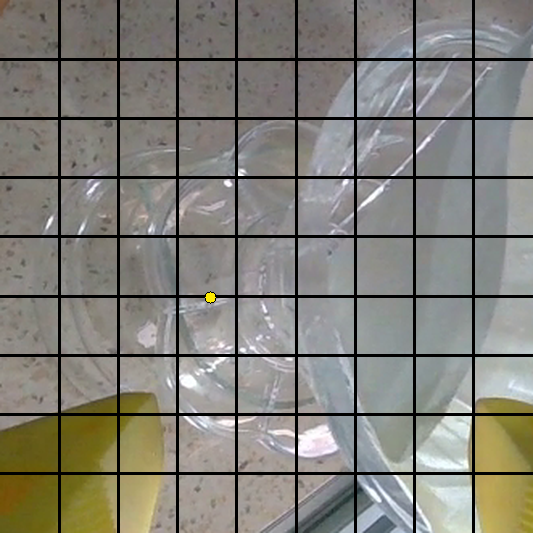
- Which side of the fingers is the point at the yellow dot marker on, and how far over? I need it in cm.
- For the point at the yellow dot marker: 4.6 cm left.
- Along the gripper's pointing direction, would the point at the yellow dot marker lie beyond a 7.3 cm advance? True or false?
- true
